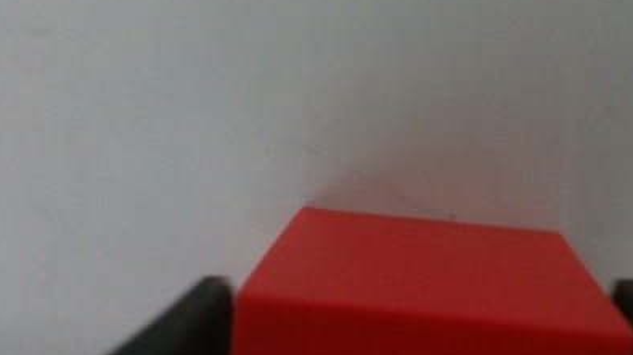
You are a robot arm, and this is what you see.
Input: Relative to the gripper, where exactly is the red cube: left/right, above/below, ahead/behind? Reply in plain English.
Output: To bring the fingertips to the red cube, the gripper must move 0.1 cm right, 1.7 cm up and 2.1 cm back.
